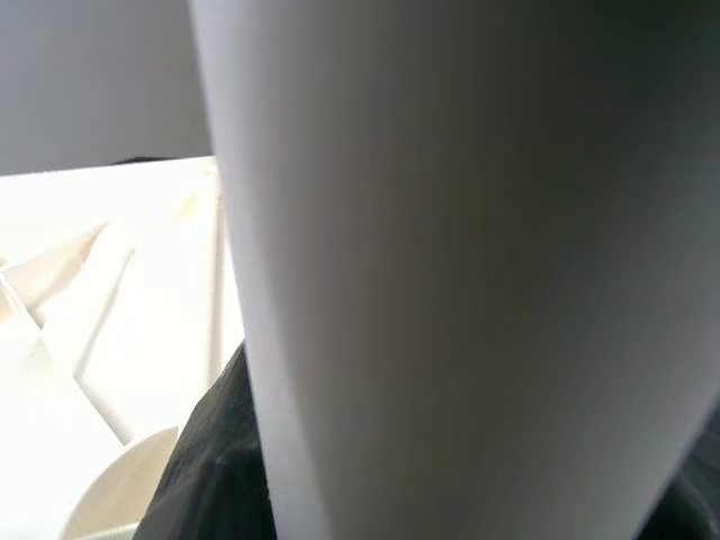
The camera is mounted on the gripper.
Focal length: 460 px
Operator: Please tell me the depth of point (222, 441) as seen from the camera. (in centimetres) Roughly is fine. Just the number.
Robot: 6
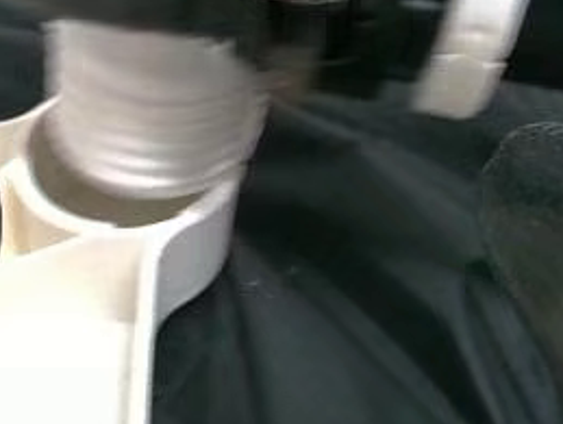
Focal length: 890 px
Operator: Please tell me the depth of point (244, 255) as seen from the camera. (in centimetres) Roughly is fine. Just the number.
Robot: 21
